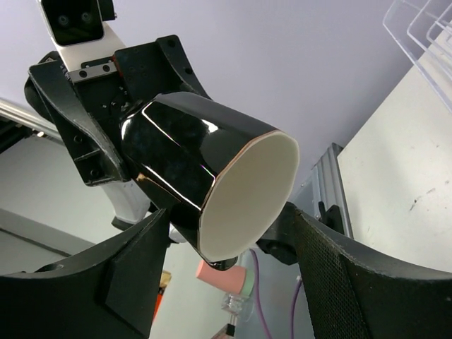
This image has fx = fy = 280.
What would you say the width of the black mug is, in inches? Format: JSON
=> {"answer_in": 2.9}
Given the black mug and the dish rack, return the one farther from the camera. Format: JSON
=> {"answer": "dish rack"}
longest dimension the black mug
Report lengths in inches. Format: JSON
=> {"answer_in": 4.2}
